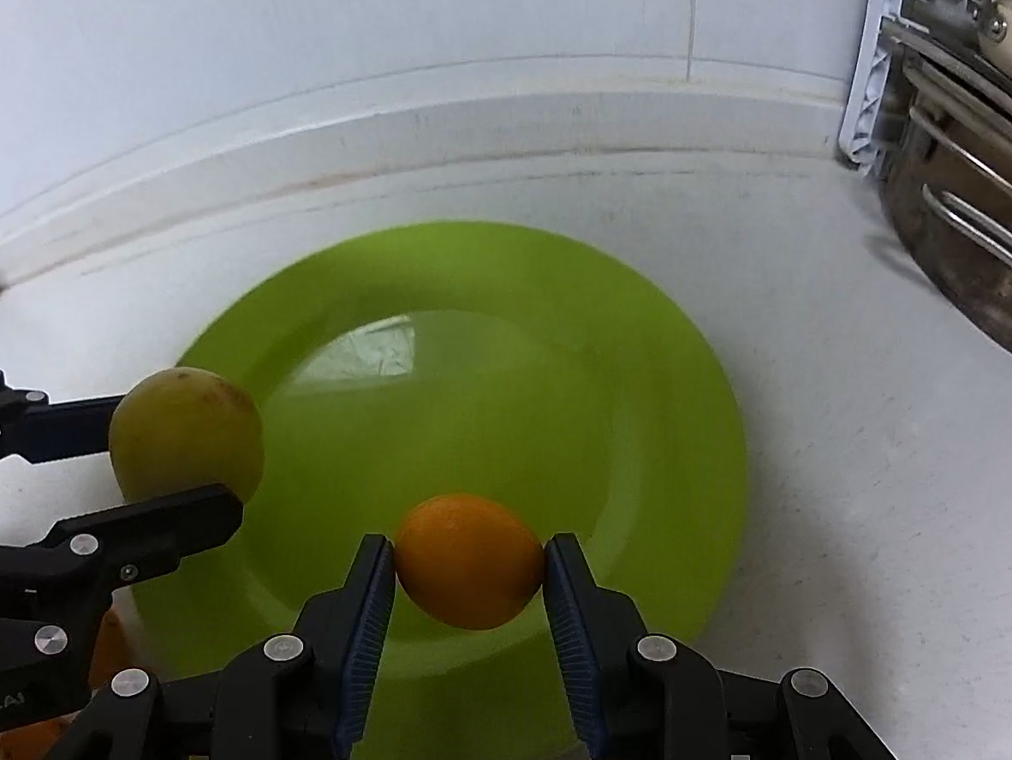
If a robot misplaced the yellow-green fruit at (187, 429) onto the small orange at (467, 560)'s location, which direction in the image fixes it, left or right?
left

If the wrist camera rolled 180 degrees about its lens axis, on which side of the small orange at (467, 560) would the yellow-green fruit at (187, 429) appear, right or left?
right

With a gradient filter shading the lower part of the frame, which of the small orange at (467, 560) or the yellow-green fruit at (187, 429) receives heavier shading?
the small orange

